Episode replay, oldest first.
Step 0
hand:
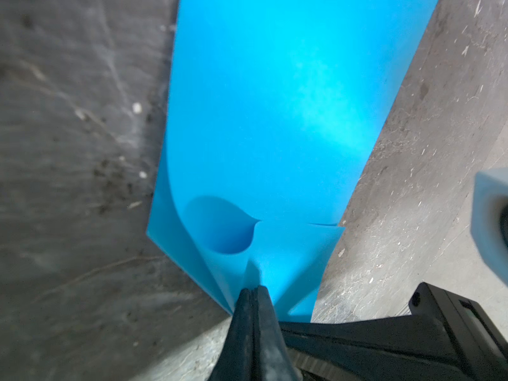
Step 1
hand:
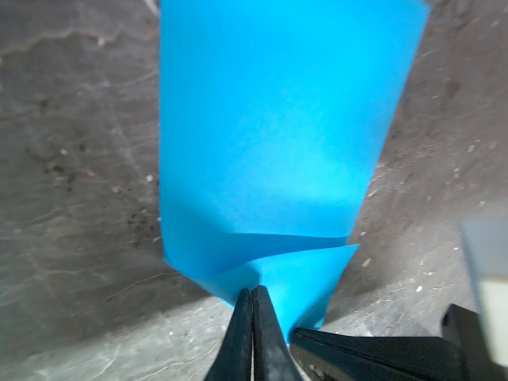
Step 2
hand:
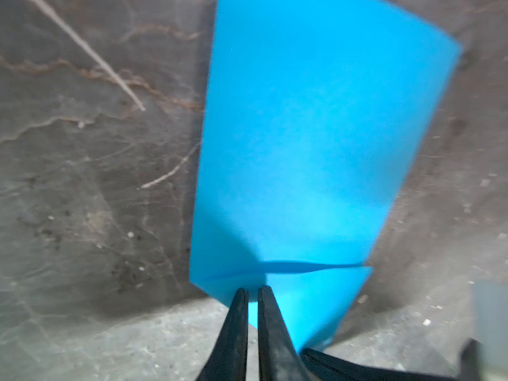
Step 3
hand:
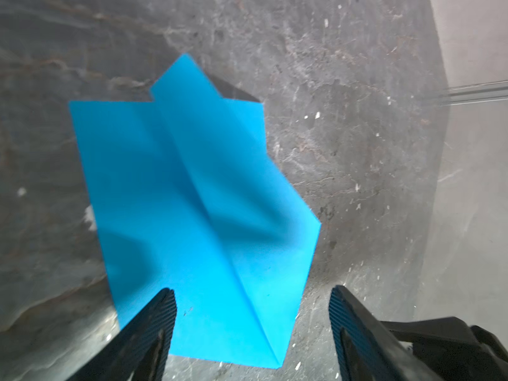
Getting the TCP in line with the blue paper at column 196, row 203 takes 0.028 metres to the left and 0.028 metres up.
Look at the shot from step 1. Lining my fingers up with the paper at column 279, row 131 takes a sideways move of 0.011 metres to the right.
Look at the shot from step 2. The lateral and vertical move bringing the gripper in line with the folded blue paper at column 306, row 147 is 0.022 metres to the right and 0.060 metres up.
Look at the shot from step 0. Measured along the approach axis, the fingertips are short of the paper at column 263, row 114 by 0.008 metres.
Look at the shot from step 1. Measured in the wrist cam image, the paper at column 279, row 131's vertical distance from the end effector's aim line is 0.066 metres up.
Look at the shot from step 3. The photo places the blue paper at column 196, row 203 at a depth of 0.110 metres.
